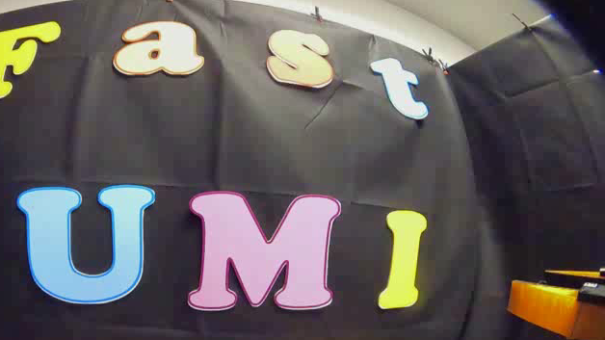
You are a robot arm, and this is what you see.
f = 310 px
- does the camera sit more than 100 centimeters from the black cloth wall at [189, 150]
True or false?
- False
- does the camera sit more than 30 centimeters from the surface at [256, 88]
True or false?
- True
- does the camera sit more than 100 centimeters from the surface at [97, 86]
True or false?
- False
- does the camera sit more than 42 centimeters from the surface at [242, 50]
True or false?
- True
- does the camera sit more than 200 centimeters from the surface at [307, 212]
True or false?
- False
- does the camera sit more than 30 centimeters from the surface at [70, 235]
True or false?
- True
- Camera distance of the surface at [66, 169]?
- 54.0 centimeters
